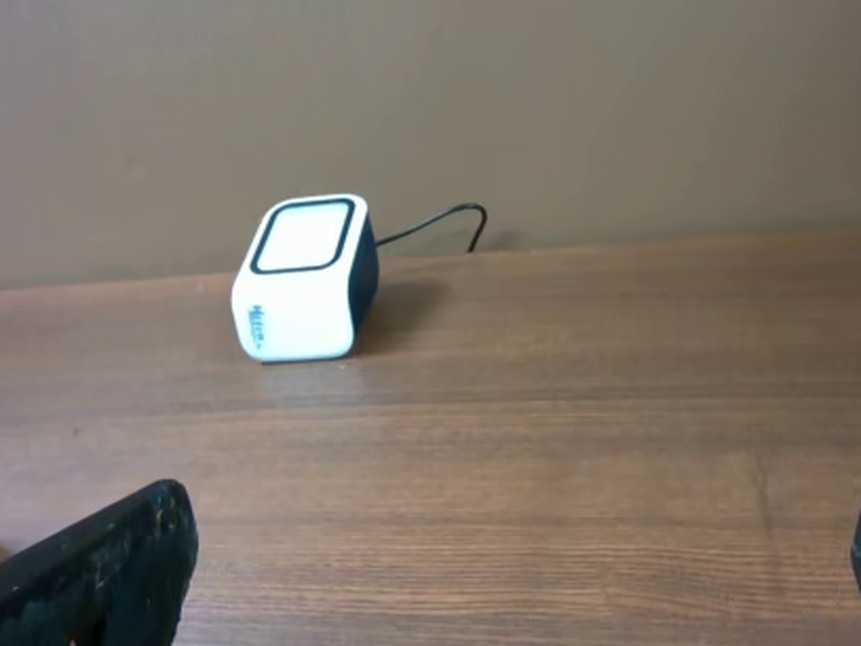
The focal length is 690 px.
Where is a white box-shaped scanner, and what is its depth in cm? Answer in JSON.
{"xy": [304, 288], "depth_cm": 48.8}
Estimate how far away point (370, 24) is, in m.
0.586
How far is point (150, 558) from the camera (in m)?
0.084
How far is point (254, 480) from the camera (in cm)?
39.4
